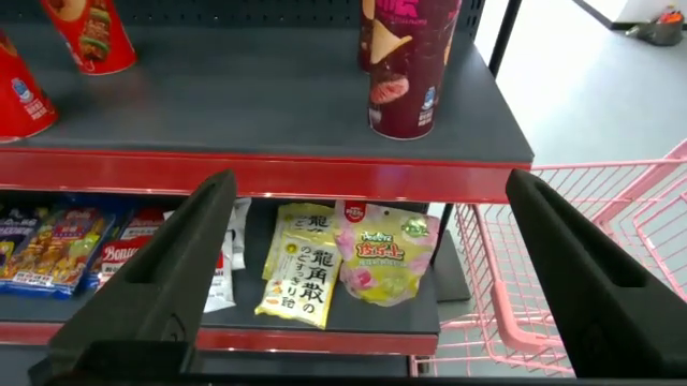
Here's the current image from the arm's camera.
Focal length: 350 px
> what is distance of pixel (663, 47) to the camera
254.3 cm
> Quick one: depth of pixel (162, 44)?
48.8 cm
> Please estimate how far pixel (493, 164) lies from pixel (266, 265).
50.7 cm
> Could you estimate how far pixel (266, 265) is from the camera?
70.0 cm
